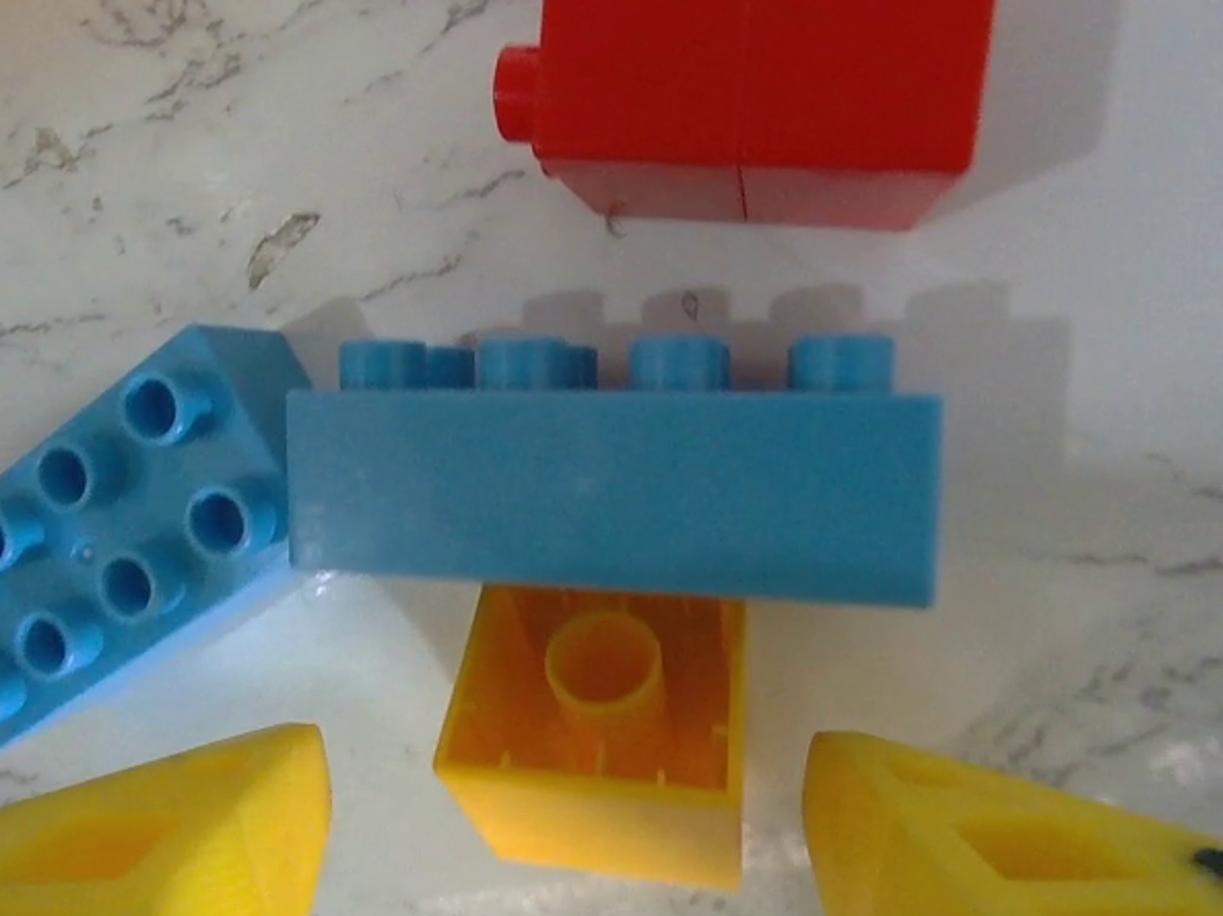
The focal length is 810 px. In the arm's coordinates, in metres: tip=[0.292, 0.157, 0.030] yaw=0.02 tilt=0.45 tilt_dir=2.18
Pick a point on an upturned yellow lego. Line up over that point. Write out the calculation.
Upturned yellow lego: at (595, 731)
Where the gripper would land: (567, 771)
Gap right in the picture ≈ 0.004 m
Gap up in the picture ≈ 0.007 m
Picture right, in the arm's axes = (cos(yaw), sin(yaw)) = (cos(0.02), sin(0.02)) = (1.000, 0.020)
Picture up, in the arm's axes = (-sin(yaw), cos(yaw)) = (-0.020, 1.000)
Move = gap right * picture right + gap up * picture up = 0.004 * (1.000, 0.020) + 0.007 * (-0.020, 1.000) = (0.004, 0.007) m
New position = tip + move = (0.292, 0.157) + (0.004, 0.007) = (0.296, 0.164) m
Length of the move = sqrt(0.004^2 + 0.007^2) = 0.008 m
Already lined up (within 0.02 m)? 0.008 < 0.02, so yes
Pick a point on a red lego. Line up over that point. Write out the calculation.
Red lego: at (757, 81)
Where the gripper would land: (567, 771)
Gap right in the picture ≈ 0.020 m
Gap up in the picture ≈ 0.070 m
Picture right, in the arm's axes = (cos(yaw), sin(yaw)) = (cos(0.02), sin(0.02)) = (1.000, 0.020)
Picture up, in the arm's axes = (-sin(yaw), cos(yaw)) = (-0.020, 1.000)
Move = gap right * picture right + gap up * picture up = 0.020 * (1.000, 0.020) + 0.070 * (-0.020, 1.000) = (0.019, 0.070) m
New position = tip + move = (0.292, 0.157) + (0.019, 0.070) = (0.311, 0.227) m
Length of the move = sqrt(0.019^2 + 0.070^2) = 0.073 m
Already lined up (within 0.02 m)? 0.073 >= 0.02, so no
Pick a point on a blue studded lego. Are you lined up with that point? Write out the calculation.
Blue studded lego: at (89, 555)
Where the gripper would land: (567, 771)
Gap right in the picture ≈ -0.064 m
Gap up in the picture ≈ 0.022 m
Picture right, in the arm's axes = (cos(yaw), sin(yaw)) = (cos(0.02), sin(0.02)) = (1.000, 0.020)
Picture up, in the arm's axes = (-sin(yaw), cos(yaw)) = (-0.020, 1.000)
Move = gap right * picture right + gap up * picture up = -0.064 * (1.000, 0.020) + 0.022 * (-0.020, 1.000) = (-0.064, 0.021) m
New position = tip + move = (0.292, 0.157) + (-0.064, 0.021) = (0.228, 0.178) m
Length of the move = sqrt((-0.064)^2 + 0.021^2) = 0.067 m
Lined up (within 0.02 m)? 0.067 >= 0.02, so no
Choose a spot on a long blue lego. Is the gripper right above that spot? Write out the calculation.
Long blue lego: at (615, 500)
Where the gripper would land: (567, 771)
Gap right in the picture ≈ 0.008 m
Gap up in the picture ≈ 0.033 m
Picture right, in the arm's axes = (cos(yaw), sin(yaw)) = (cos(0.02), sin(0.02)) = (1.000, 0.020)
Picture up, in the arm's axes = (-sin(yaw), cos(yaw)) = (-0.020, 1.000)
Move = gap right * picture right + gap up * picture up = 0.008 * (1.000, 0.020) + 0.033 * (-0.020, 1.000) = (0.007, 0.033) m
New position = tip + move = (0.292, 0.157) + (0.007, 0.033) = (0.299, 0.190) m
Length of the move = sqrt(0.007^2 + 0.033^2) = 0.034 m
Lined up (within 0.02 m)? 0.034 >= 0.02, so no
